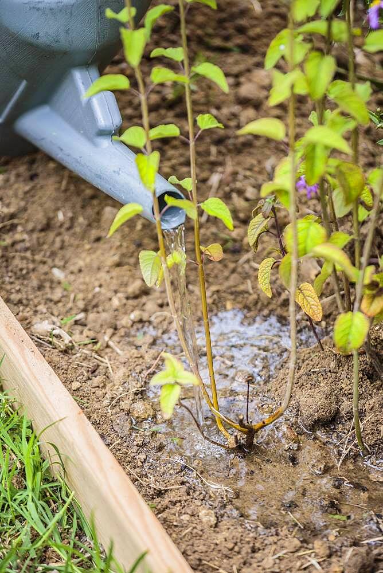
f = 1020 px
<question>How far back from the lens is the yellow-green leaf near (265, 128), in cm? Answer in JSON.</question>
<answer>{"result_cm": 100.4}</answer>
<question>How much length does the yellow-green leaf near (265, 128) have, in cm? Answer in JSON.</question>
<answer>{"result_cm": 4.6}</answer>
